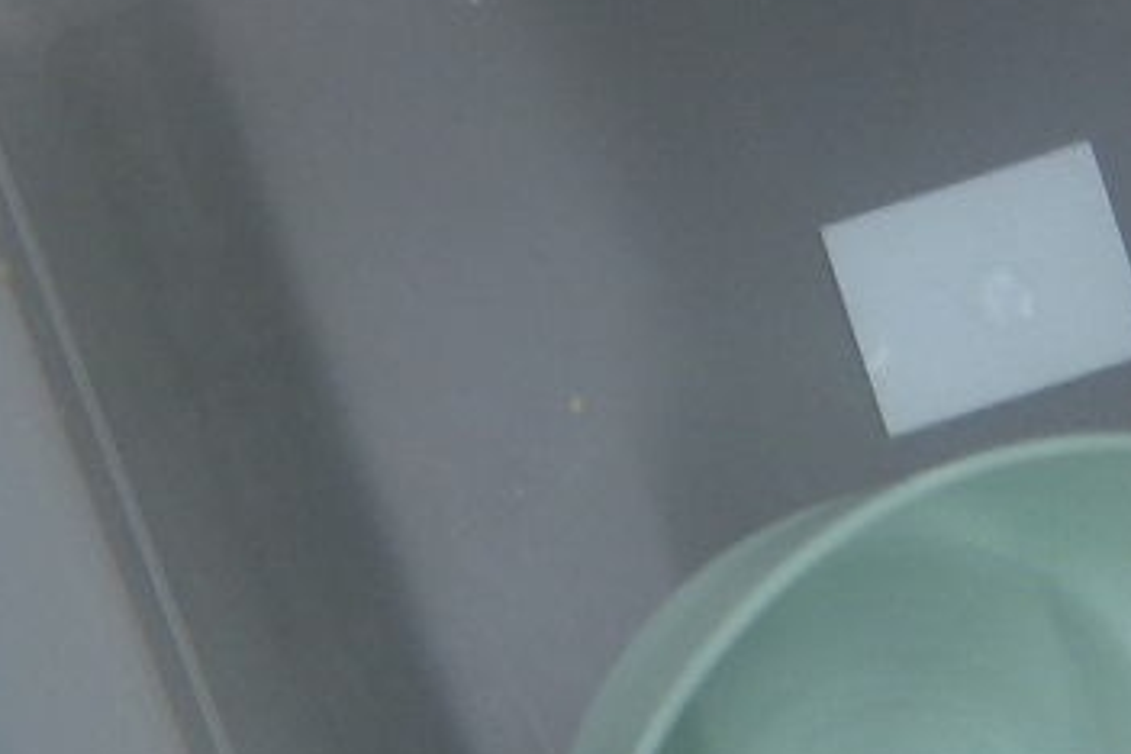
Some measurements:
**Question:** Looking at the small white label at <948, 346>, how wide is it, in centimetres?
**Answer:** 4.5 cm

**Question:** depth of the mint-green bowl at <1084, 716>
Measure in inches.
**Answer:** 8.3 in

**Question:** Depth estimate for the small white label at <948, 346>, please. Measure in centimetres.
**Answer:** 24.0 cm

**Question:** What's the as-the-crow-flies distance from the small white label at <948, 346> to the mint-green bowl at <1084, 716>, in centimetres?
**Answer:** 5.9 cm

